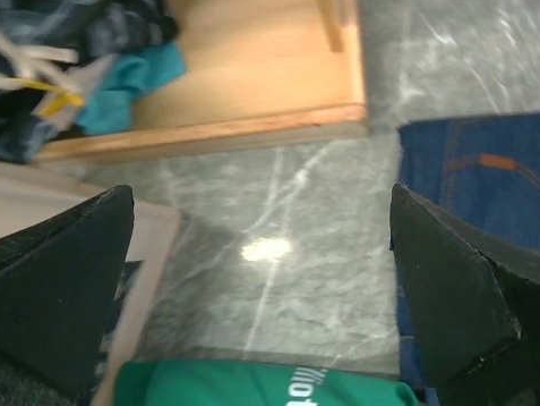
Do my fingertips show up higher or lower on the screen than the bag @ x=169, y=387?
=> higher
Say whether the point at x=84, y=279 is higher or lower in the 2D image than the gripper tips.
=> lower
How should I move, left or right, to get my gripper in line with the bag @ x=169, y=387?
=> left
